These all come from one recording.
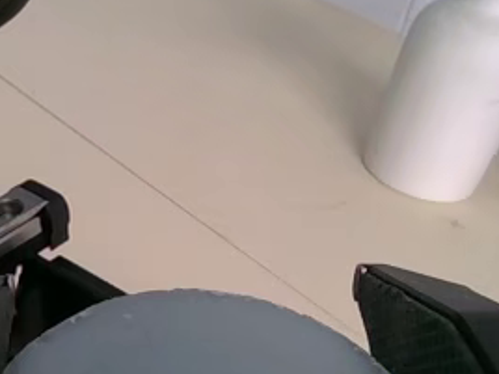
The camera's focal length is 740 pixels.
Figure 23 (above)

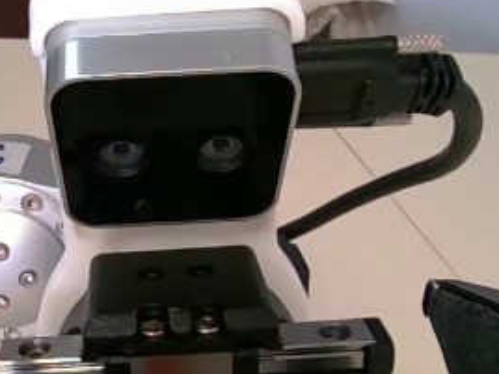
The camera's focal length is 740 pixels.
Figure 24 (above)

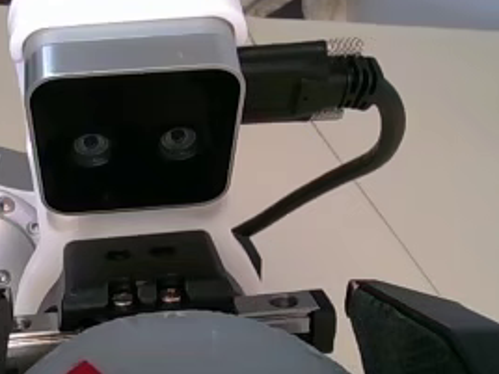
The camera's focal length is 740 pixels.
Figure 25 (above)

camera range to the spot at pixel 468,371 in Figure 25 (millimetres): 74
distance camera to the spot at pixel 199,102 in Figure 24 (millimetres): 120
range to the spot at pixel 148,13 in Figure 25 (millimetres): 135
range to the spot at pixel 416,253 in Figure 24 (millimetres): 475
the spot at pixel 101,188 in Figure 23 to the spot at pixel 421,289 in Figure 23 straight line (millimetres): 337
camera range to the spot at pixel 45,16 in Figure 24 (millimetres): 119
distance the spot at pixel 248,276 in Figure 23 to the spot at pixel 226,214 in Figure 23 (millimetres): 52
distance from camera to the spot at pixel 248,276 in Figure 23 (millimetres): 377
